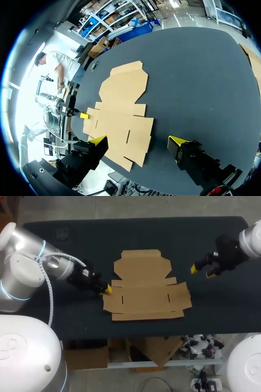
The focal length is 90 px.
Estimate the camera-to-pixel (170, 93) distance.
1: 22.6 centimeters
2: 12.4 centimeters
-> 1
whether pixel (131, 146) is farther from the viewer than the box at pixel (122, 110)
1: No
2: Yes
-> 1
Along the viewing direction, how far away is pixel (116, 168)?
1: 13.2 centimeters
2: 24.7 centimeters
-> 2
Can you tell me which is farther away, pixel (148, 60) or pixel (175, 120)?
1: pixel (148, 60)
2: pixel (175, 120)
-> 1
